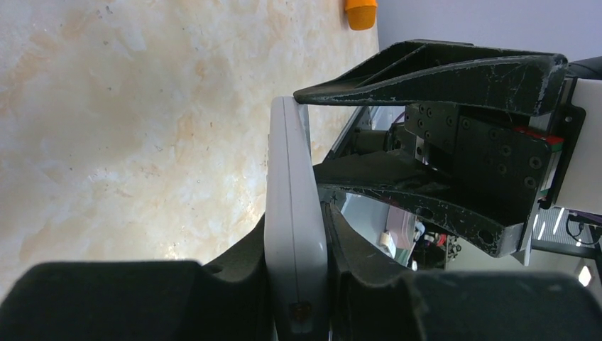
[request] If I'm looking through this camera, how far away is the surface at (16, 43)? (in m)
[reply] 0.143
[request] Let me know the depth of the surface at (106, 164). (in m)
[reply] 0.185
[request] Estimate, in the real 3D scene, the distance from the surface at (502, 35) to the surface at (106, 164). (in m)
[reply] 0.742
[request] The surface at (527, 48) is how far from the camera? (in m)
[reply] 0.624
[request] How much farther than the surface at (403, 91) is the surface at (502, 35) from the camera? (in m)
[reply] 0.475
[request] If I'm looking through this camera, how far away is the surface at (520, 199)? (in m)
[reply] 0.145
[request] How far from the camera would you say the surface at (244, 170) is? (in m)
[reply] 0.304
